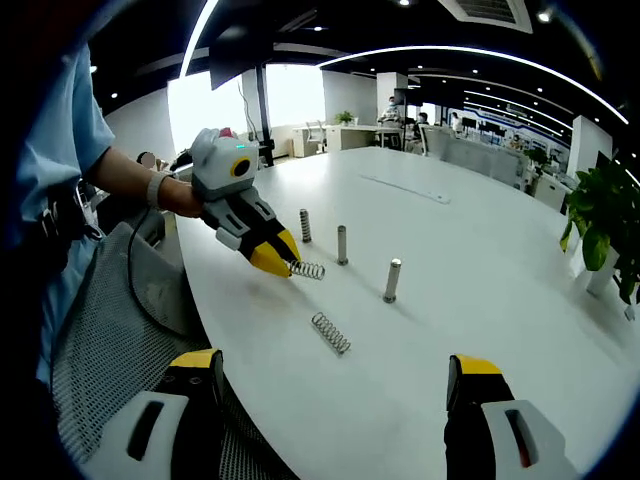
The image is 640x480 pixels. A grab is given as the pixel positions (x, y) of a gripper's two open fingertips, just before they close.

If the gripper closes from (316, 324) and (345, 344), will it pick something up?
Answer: No

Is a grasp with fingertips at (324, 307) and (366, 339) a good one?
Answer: No

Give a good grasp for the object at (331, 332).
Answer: [[310, 317], [352, 352]]

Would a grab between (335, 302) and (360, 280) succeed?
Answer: No

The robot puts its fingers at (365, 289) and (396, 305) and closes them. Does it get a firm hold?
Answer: No

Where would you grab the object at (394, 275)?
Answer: [[380, 291], [401, 272]]

